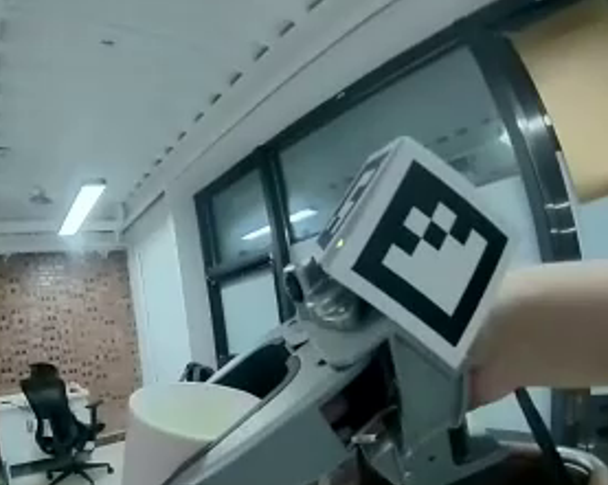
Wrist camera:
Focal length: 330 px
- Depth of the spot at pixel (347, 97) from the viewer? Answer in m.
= 2.368
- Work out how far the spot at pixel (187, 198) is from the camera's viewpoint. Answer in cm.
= 332.4
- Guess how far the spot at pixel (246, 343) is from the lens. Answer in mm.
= 2941
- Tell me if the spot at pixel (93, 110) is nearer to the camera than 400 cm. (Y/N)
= Y.
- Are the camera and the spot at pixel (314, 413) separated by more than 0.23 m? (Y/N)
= N.
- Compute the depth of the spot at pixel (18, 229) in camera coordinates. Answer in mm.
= 2726
